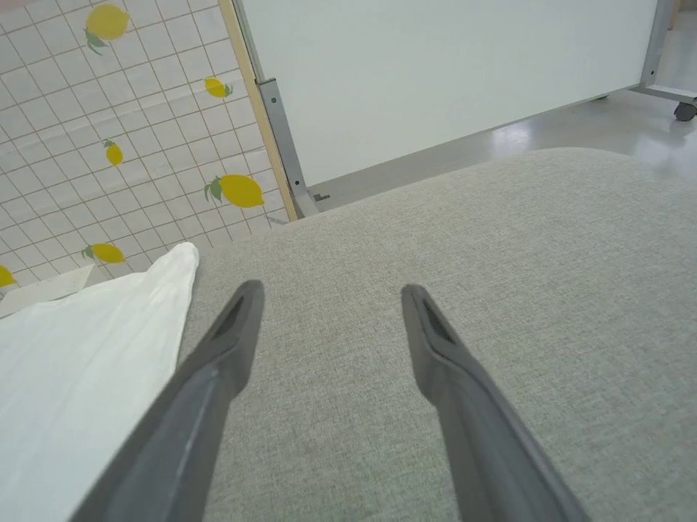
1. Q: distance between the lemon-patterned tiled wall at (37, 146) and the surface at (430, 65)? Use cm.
89.1 centimeters
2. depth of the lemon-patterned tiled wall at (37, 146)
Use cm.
60.0 centimeters
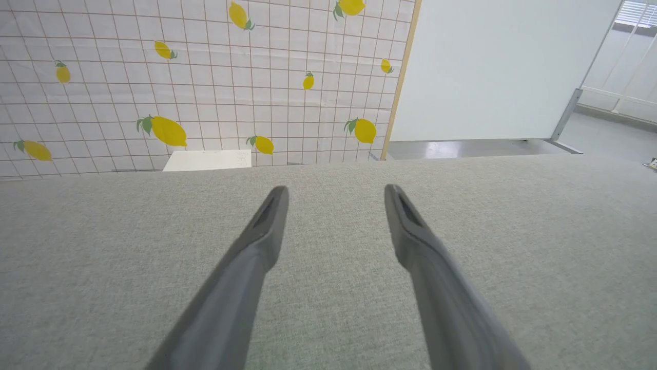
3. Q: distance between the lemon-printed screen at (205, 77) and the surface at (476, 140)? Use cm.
127.8 centimeters
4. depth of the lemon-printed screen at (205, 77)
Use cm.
65.2 centimeters
